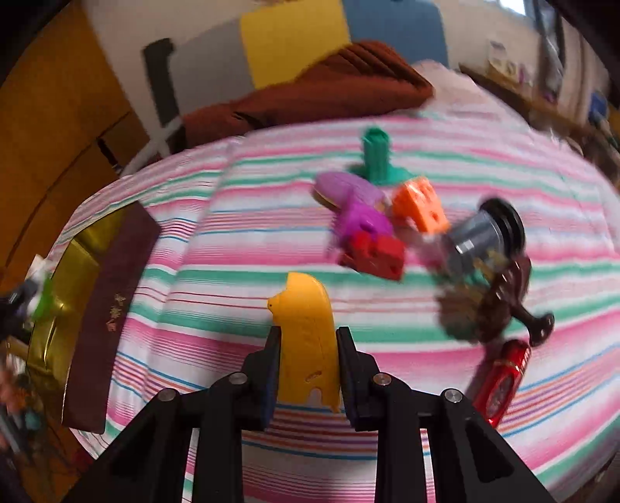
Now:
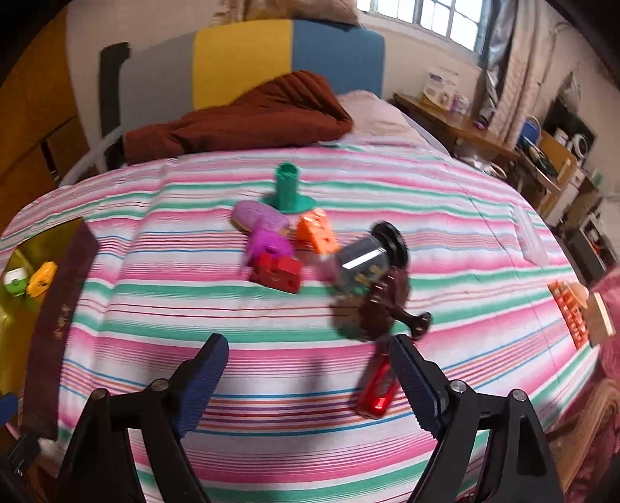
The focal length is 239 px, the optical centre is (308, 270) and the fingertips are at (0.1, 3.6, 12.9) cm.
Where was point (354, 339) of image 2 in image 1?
[464, 341]
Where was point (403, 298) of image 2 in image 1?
[524, 292]
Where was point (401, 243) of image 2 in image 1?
[517, 221]
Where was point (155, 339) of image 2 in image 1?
[223, 334]
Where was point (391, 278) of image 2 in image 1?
[517, 266]
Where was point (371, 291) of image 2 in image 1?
[495, 282]
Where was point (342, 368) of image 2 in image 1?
[449, 377]
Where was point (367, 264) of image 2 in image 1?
[483, 247]
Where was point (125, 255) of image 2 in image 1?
[190, 238]
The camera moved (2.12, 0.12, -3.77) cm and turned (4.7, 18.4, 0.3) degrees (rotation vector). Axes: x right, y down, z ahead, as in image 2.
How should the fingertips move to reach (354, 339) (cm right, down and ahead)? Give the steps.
In image 1: (464, 341)
Lens distortion: too large to triangulate
Depth ≈ 19.3 cm
Right of the camera ≈ 3.9 cm
Down from the camera ≈ 5.8 cm
Offset = (right, down, depth) - fingertips = (3.9, 5.8, 19.3) - (0.1, 3.6, 12.9) = (3.8, 2.2, 6.4) cm
Between the fingers? no
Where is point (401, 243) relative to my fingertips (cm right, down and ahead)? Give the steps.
In image 1: (517, 221)
Lens distortion: too large to triangulate
Depth ≈ 20.1 cm
Right of the camera ≈ 8.3 cm
Down from the camera ≈ -2.4 cm
Offset = (right, down, depth) - fingertips = (8.3, -2.4, 20.1) - (0.1, 3.6, 12.9) = (8.2, -6.0, 7.2) cm
Between the fingers? no
